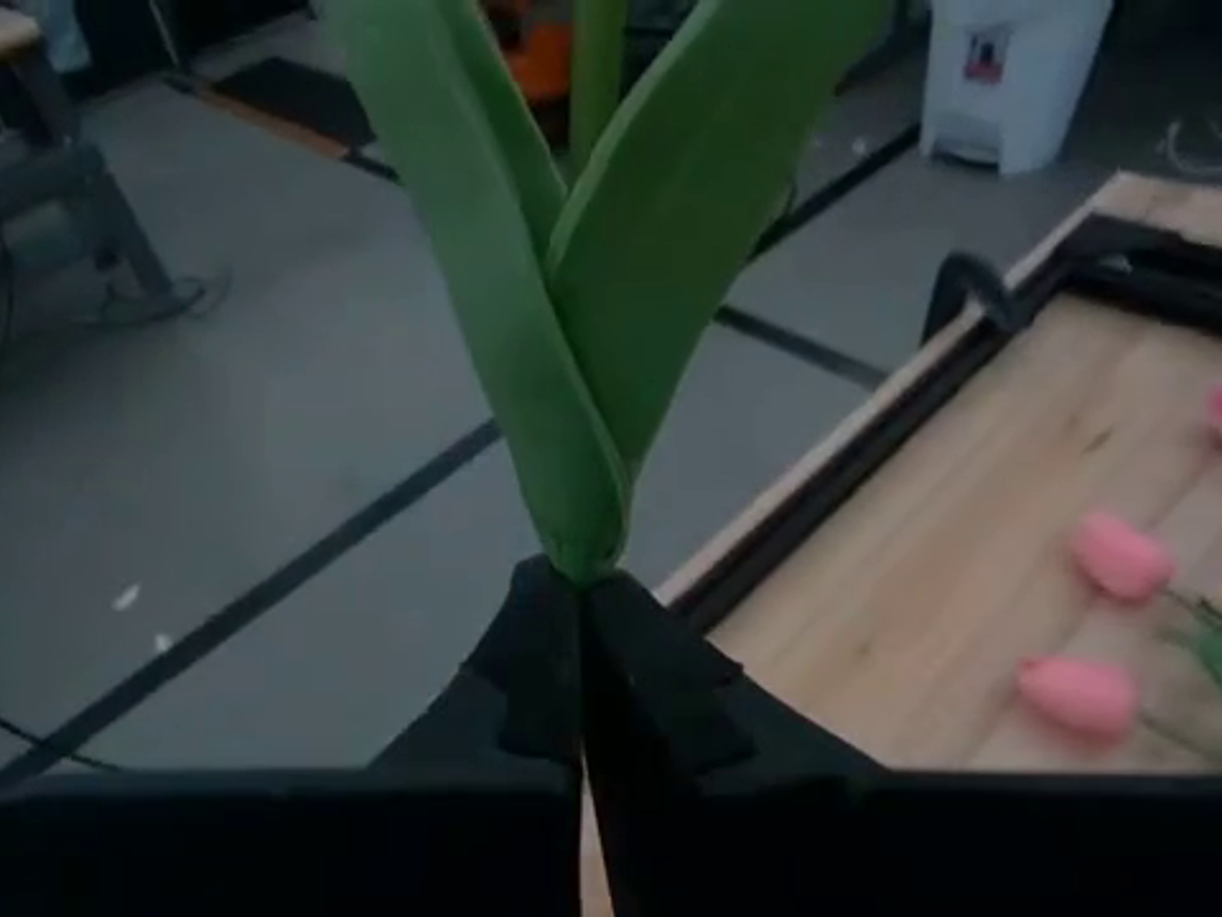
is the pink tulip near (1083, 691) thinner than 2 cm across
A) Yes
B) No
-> B
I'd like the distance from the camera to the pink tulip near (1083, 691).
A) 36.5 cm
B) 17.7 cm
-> A
